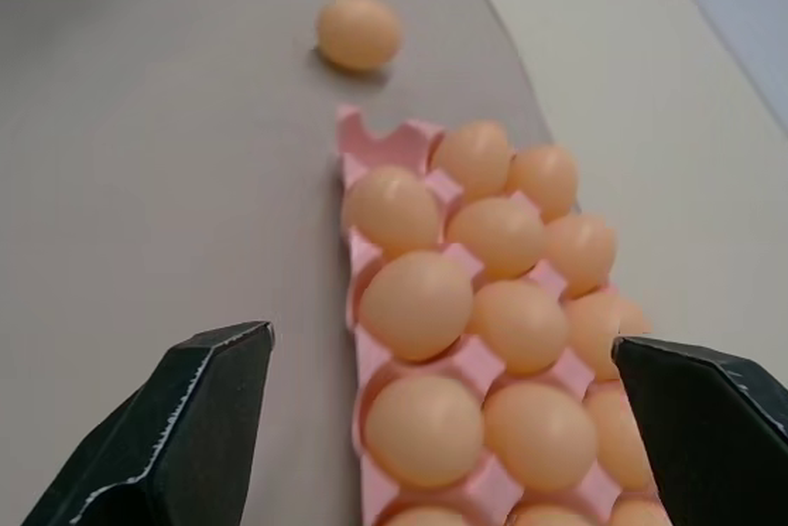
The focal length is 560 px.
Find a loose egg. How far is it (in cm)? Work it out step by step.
Location: (359, 30)
Endpoints: (317, 35), (401, 35)
Span in the image = 401 - 317 = 84 px
Real span: about 5.0 cm
Distance = focal length * real span / span in the image = 560 * 5.0 / 84 = 33.3 cm
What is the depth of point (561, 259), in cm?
26.2
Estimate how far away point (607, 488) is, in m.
0.21
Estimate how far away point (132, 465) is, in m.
0.06
